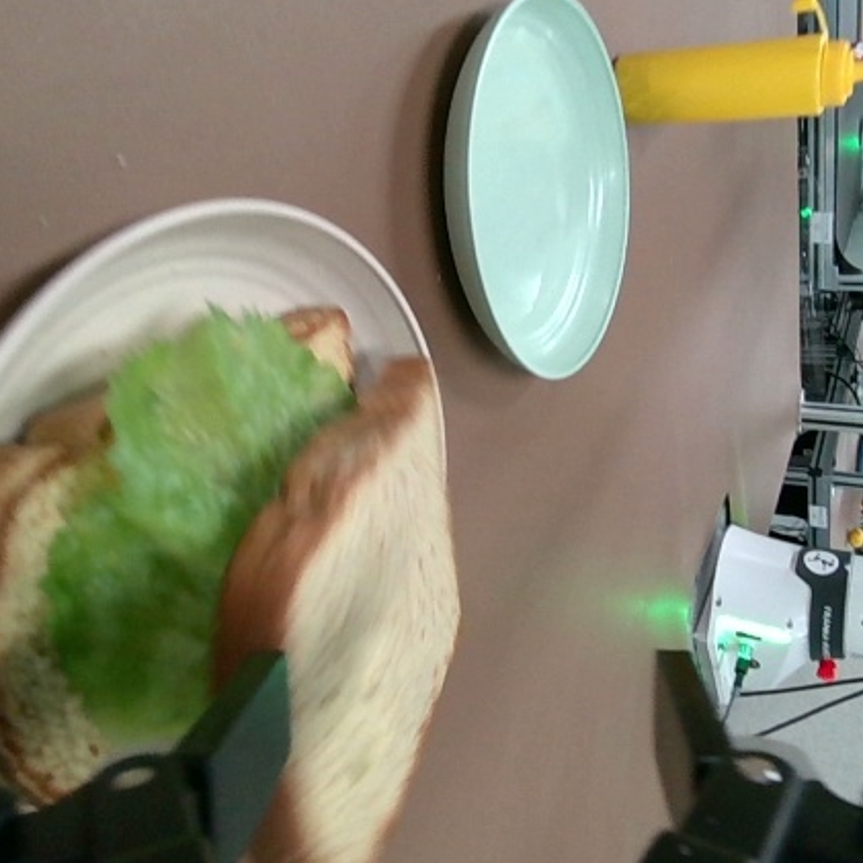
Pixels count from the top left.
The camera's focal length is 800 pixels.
(1) How much up-down offset separates the bread slice at column 341, row 577 from the TCP's approach line in the tool frame, in inches?
Solution: 0.5 up
(2) How much farther forward along the gripper's pointing direction is the bread slice at column 341, row 577 than the fingertips, in inches?
Solution: 1.0
(3) How far is the bread slice at column 341, row 577 laterally from where the fingertips are, in inches?
Solution: 1.3 left
